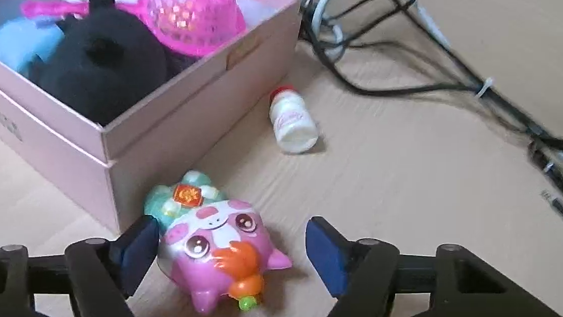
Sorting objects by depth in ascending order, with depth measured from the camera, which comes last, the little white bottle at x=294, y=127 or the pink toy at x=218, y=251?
The little white bottle

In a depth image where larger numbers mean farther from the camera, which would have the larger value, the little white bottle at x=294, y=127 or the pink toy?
The little white bottle

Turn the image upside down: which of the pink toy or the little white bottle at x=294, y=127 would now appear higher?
The pink toy

